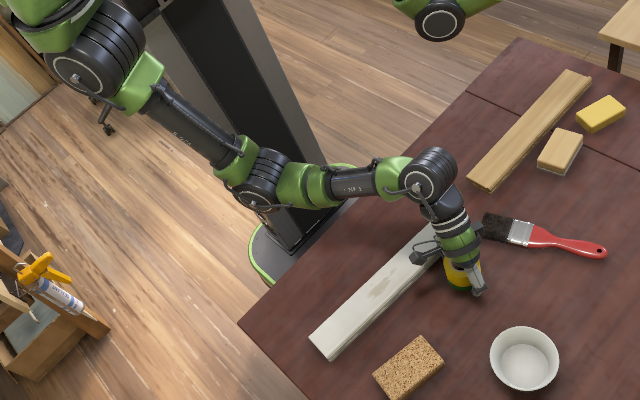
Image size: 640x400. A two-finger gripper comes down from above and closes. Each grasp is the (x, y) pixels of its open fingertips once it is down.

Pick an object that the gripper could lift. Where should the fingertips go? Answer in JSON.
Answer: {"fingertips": [[542, 146], [578, 164]]}

